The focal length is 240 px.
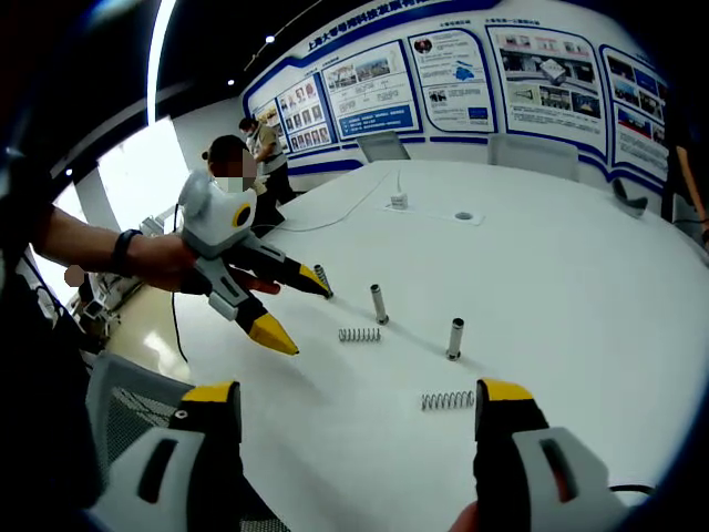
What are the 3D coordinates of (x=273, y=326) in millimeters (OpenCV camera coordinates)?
(-78, 47, 197)

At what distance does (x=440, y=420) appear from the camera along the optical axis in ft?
0.594

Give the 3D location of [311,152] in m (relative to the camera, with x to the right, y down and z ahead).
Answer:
(-0.712, -1.839, 3.124)

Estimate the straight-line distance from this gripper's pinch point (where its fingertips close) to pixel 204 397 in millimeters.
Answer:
89

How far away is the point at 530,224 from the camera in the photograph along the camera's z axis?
404 mm

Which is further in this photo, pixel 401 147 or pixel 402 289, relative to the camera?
pixel 401 147

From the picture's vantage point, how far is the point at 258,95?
2.952 metres

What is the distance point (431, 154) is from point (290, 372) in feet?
7.854

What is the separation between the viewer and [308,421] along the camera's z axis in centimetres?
20.7

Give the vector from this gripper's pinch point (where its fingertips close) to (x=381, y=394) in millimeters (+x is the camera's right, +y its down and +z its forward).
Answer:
(19, 63, 95)

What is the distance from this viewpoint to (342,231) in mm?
550

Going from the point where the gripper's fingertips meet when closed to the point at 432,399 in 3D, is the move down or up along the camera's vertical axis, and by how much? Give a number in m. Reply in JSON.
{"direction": "down", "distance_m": 0.063}

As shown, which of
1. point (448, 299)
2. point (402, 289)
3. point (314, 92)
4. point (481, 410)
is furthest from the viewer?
point (314, 92)

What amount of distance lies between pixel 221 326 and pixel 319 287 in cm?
22.9

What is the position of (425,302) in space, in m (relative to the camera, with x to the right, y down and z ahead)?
(0.092, 0.038, 0.312)

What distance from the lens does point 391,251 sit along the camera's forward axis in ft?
1.416

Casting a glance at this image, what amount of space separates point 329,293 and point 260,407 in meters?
0.198

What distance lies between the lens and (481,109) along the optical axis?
56.18 inches

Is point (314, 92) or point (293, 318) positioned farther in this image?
point (314, 92)

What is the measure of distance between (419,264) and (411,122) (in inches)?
87.93

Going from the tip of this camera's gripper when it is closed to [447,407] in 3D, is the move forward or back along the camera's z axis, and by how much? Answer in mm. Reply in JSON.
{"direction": "forward", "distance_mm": 65}

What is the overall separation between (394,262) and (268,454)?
34.7cm

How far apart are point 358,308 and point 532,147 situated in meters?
0.978

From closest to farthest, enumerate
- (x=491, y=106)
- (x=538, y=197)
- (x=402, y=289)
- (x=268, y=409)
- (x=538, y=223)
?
(x=268, y=409), (x=402, y=289), (x=538, y=223), (x=538, y=197), (x=491, y=106)

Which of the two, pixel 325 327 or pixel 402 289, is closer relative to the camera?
pixel 325 327

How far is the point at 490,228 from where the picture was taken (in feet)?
1.386

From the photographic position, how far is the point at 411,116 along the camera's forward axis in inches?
75.27
